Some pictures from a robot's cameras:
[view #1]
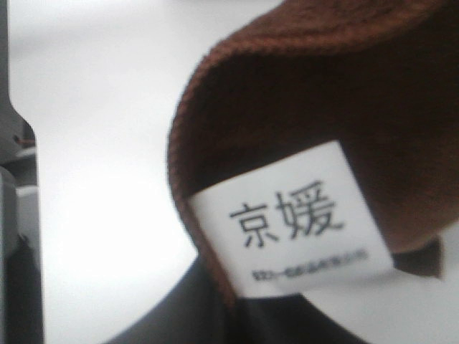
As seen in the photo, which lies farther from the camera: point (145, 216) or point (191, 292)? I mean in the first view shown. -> point (145, 216)
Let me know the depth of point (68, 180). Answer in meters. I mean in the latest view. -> 0.283
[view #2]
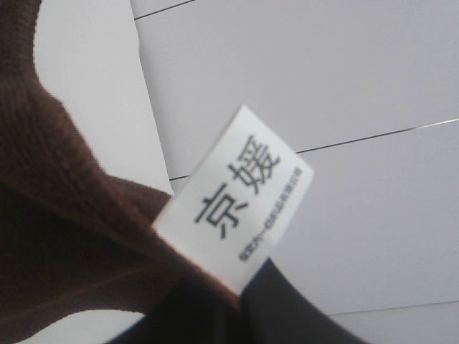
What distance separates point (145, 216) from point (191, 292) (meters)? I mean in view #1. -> 0.198
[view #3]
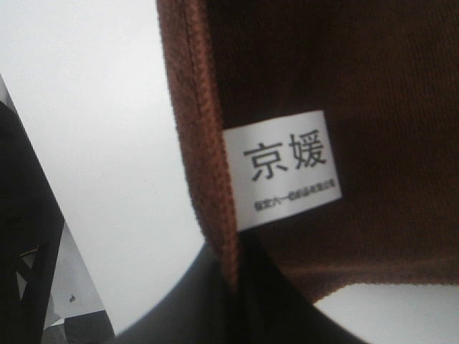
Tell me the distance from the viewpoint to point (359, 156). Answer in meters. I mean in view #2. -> 0.539
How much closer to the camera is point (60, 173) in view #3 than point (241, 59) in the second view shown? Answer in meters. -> 0.413
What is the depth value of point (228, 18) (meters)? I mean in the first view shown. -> 0.313
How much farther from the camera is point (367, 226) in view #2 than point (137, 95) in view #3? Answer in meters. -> 0.412
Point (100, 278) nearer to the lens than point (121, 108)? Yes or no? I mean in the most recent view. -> no
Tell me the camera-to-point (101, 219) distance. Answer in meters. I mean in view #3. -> 0.159
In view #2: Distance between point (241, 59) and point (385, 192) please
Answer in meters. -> 0.300
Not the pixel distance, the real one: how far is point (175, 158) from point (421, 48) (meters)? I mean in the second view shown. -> 0.412
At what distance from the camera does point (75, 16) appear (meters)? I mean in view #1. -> 0.324
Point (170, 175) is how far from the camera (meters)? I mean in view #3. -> 0.140
